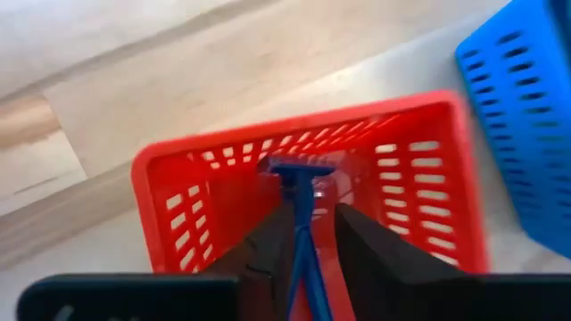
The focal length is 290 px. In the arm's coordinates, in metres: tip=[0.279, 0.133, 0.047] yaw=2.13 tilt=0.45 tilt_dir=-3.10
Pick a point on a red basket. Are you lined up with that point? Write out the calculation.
Red basket: pixel (169, 178)
Spot straight below the gripper: (297, 206)
Gap right in the image ≈ -0.052 m
Gap up in the image ≈ 0.013 m
Image right, in the arm's axes = (cos(yaw), sin(yaw)) = (cos(2.13), sin(2.13)) = (-0.531, 0.848)
Image up, in the arm's axes = (-sin(yaw), cos(yaw)) = (-0.848, -0.531)
Move = gap right × image right + gap up × image up = -0.052 × (-0.531, 0.848) + 0.013 × (-0.848, -0.531) = (0.017, -0.051) m
Goal = tip + move = (0.279, 0.133) + (0.017, -0.051) = (0.296, 0.082) m
Length of the move = √(0.017² + (-0.051)²) = 0.054 m
Lined up (within 0.02 m)? 0.054 ≥ 0.02, so no
